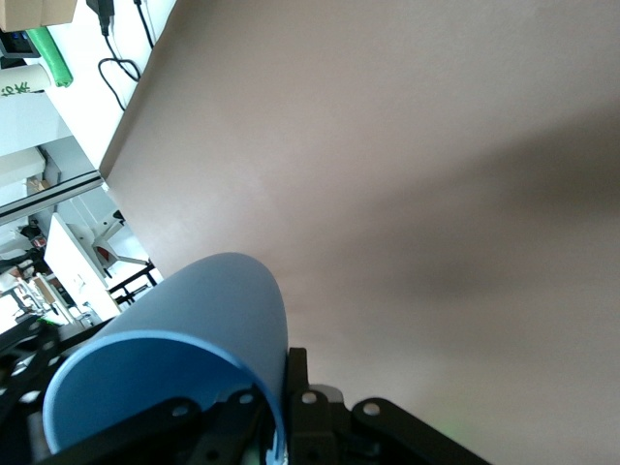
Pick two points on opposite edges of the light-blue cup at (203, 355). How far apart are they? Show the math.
Actual size ≈ 6.4 cm
Edge pixels: (78, 350), (284, 359)
Size in pixels = √((284 − 78)² + (359 − 350)²) = 206 px
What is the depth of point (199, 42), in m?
0.577
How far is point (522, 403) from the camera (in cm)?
49.7
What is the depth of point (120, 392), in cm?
14.4
